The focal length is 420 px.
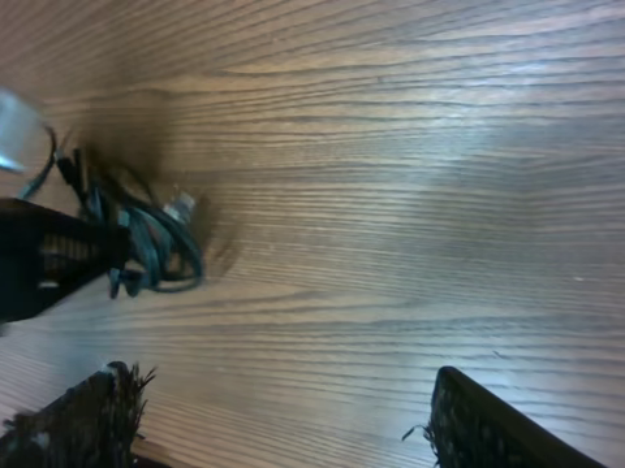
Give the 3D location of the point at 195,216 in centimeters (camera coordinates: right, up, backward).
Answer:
(-9.5, 1.4, -34.1)

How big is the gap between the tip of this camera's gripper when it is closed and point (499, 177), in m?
0.204

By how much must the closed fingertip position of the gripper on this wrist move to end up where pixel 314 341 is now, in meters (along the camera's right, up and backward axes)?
(0.006, -0.047, -0.228)

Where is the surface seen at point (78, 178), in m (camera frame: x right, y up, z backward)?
(-0.218, 0.052, -0.380)

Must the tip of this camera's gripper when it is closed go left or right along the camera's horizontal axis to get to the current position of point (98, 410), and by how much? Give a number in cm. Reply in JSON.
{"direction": "left", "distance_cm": 3.2}

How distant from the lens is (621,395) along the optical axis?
0.250m

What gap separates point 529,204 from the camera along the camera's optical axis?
0.247 metres

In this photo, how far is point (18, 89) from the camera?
39.3 cm

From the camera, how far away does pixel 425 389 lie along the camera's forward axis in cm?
29.6

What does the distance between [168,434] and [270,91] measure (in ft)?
1.119

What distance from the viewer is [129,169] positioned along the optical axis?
0.359 m

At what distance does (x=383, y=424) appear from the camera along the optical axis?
0.314 m

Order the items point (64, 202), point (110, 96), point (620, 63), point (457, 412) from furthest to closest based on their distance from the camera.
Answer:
point (64, 202) → point (110, 96) → point (620, 63) → point (457, 412)

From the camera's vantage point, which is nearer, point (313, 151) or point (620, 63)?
point (620, 63)

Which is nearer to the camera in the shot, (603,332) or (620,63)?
(620,63)

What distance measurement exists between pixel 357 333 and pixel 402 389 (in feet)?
0.164

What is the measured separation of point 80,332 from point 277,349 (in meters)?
0.239

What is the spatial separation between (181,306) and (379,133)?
0.226 meters

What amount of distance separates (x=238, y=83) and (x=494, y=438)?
0.284 meters

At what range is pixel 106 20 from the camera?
0.336 metres

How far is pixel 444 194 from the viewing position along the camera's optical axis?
0.264 m

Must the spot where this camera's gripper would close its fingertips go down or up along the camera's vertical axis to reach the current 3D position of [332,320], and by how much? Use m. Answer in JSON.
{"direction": "down", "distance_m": 0.029}

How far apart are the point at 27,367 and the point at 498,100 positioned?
1.839 feet

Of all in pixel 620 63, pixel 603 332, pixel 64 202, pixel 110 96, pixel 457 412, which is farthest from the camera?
pixel 64 202

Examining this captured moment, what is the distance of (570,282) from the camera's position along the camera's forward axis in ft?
0.811

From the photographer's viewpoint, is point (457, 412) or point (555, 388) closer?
point (457, 412)

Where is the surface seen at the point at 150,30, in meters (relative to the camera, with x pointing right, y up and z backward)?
(-0.127, 0.159, -0.321)
